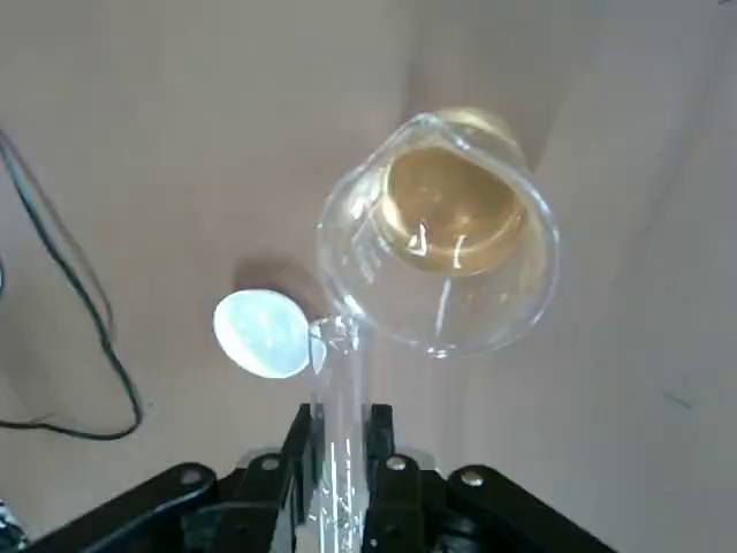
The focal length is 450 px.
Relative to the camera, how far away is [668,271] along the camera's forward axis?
22.6cm

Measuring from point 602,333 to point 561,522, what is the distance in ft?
0.627

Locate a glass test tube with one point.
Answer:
(342,393)

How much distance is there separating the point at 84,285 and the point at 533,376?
12.84 inches

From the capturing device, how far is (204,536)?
7.7 centimetres

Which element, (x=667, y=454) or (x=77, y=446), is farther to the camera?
(x=77, y=446)

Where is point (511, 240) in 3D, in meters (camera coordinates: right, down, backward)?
(0.065, -0.020, -0.207)

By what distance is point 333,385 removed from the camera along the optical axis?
15.4 centimetres

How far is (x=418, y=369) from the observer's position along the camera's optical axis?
11.69 inches

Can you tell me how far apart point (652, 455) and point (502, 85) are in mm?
252

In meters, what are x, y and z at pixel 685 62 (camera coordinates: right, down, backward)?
(0.129, -0.090, -0.181)

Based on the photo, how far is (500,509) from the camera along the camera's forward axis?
0.298ft

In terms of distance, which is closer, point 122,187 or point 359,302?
point 359,302

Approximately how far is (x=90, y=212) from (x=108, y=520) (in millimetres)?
264

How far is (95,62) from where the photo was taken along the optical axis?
0.793 feet

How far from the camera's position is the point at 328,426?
0.149 m

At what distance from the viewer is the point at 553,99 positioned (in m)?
0.197

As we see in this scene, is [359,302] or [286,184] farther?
[286,184]
